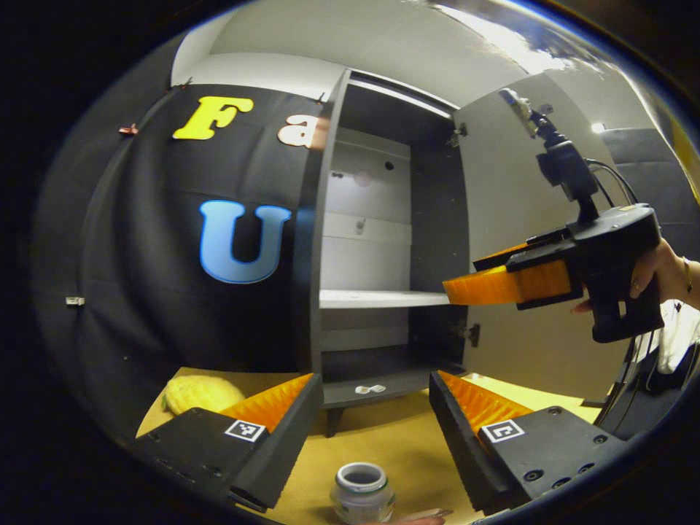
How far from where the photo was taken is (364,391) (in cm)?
37.2

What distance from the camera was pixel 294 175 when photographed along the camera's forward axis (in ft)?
2.66

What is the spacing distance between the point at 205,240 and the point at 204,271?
115 mm

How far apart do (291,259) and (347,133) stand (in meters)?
0.54

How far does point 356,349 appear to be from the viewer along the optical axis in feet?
2.04

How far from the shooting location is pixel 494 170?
40.5 cm

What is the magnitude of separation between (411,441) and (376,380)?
0.18 m

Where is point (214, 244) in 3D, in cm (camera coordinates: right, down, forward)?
(-45.1, -6.7, 67.6)

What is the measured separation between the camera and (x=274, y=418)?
0.09 metres

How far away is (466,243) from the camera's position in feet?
1.66

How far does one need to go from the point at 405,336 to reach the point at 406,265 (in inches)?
9.98

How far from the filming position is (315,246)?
342 mm

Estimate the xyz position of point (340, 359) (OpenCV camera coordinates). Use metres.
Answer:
(-0.030, 0.277, 0.541)

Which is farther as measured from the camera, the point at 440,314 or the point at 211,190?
the point at 211,190

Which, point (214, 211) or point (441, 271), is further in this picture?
point (214, 211)

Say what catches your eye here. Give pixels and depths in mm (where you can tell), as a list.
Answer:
- open-necked bottle [362,492]
- cabinet door [500,200]: 396 mm

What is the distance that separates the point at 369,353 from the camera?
587mm

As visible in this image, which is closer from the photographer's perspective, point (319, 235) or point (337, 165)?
point (319, 235)
